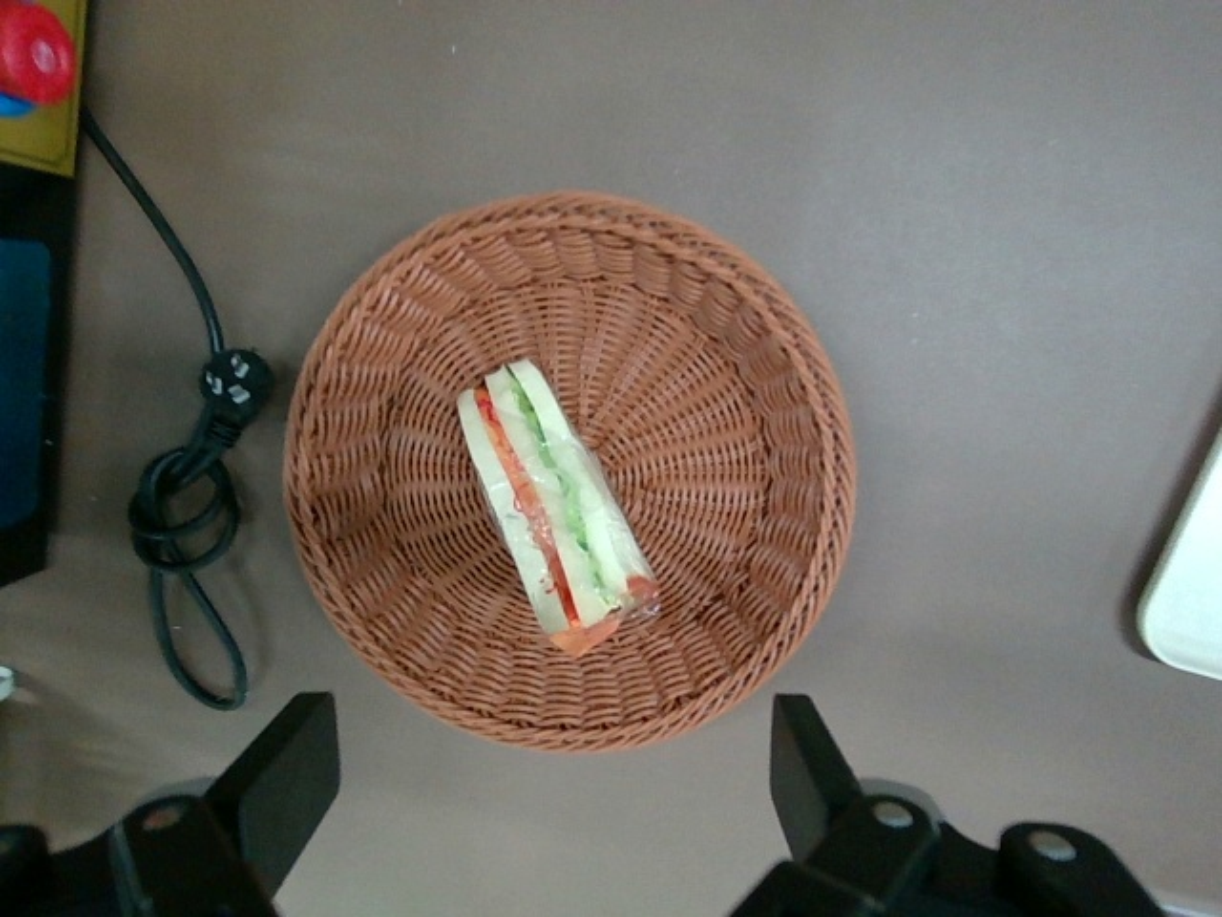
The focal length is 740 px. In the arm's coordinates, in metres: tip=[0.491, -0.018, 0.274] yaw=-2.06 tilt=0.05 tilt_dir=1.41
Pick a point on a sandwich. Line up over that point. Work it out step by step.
Sandwich: pixel (556, 505)
Where the gripper would land: (604, 516)
Error right in the picture ≈ -0.022 m
Error up in the picture ≈ 0.004 m
Picture right, in the arm's axes = (cos(yaw), sin(yaw)) = (cos(-2.06), sin(-2.06)) = (-0.470, -0.883)
Picture up, in the arm's axes = (-sin(yaw), cos(yaw)) = (0.883, -0.470)
Move = error right × picture right + error up × picture up = -0.022 × (-0.470, -0.883) + 0.004 × (0.883, -0.470) = (0.014, 0.018) m
Goal = tip + move = (0.491, -0.018) + (0.014, 0.018) = (0.505, 0.000) m
Distance to move = √(0.014² + 0.018²) = 0.023 m
Lined up to begin with (within 0.02 m)? 0.023 ≥ 0.02, so no
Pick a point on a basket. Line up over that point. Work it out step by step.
Basket: pixel (745, 383)
Where the gripper would land: (604, 516)
Error right in the picture ≈ 0.072 m
Error up in the picture ≈ 0.053 m
Picture right, in the arm's axes = (cos(yaw), sin(yaw)) = (cos(-2.06), sin(-2.06)) = (-0.470, -0.883)
Picture up, in the arm's axes = (-sin(yaw), cos(yaw)) = (0.883, -0.470)
Move = error right × picture right + error up × picture up = 0.072 × (-0.470, -0.883) + 0.053 × (0.883, -0.470) = (0.013, -0.088) m
Goal = tip + move = (0.491, -0.018) + (0.013, -0.088) = (0.504, -0.106) m
Distance to move = √(0.013² + (-0.088)²) = 0.089 m
Lined up to begin with (within 0.02 m)? 0.089 ≥ 0.02, so no
